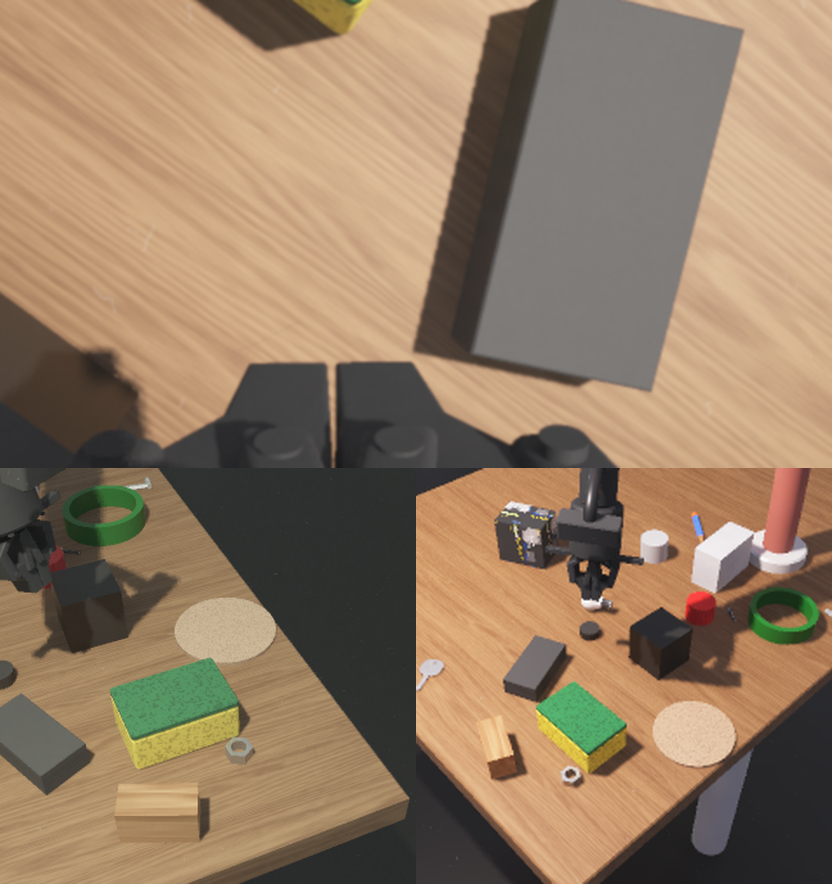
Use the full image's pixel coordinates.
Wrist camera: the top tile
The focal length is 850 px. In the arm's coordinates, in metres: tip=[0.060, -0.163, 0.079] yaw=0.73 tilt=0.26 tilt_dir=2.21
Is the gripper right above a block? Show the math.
Block: pixel (594, 186)
Spot straight below the gripper: (306, 306)
Gap right in the picture ≈ 0.064 m
Gap up in the picture ≈ 0.030 m
Picture right, in the arm's axes = (cos(yaw), sin(yaw)) = (cos(0.73), sin(0.73)) = (0.745, 0.667)
Picture up, in the arm's axes = (-sin(yaw), cos(yaw)) = (-0.667, 0.745)
Move = gap right × picture right + gap up × picture up = 0.064 × (0.745, 0.667) + 0.030 × (-0.667, 0.745) = (0.028, 0.065) m
Goal = tip + move = (0.060, -0.163) + (0.028, 0.065) = (0.088, -0.098) m
Distance to move = √(0.028² + 0.065²) = 0.071 m
Lined up (within 0.02 m)? 0.071 ≥ 0.02, so no
